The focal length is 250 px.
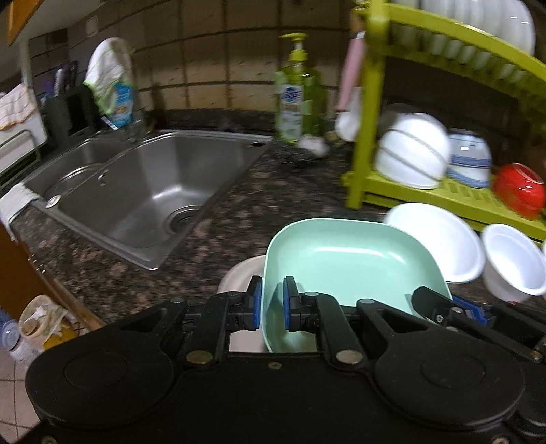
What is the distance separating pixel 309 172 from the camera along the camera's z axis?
1.531 feet

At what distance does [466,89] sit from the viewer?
398 mm

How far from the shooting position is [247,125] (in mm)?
651

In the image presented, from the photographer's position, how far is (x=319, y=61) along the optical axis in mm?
503

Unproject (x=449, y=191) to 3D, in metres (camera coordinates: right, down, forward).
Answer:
(0.274, -0.050, 0.332)

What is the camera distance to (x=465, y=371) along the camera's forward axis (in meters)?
0.043

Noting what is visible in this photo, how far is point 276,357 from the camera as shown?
62 millimetres

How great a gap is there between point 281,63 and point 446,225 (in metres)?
0.515

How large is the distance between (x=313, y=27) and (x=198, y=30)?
1.048 ft

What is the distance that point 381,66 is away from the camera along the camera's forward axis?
24.0cm

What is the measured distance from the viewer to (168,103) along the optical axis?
0.710 meters

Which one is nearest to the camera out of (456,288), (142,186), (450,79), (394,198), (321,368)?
(321,368)

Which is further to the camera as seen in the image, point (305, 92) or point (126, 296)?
point (305, 92)

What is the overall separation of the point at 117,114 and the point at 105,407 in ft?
2.464

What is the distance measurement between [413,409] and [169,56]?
2.809 feet

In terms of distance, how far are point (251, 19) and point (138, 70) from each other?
17.61 inches

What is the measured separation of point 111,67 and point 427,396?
688 millimetres

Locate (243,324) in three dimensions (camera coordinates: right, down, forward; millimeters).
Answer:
(-14, 44, 102)

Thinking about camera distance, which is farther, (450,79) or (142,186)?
(142,186)

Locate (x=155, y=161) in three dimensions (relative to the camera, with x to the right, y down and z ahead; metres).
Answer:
(-0.356, -0.183, 0.682)

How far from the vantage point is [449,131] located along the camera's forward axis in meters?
0.363

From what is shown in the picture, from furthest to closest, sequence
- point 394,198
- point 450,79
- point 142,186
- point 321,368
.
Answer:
1. point 142,186
2. point 450,79
3. point 394,198
4. point 321,368

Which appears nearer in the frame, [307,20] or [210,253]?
[210,253]
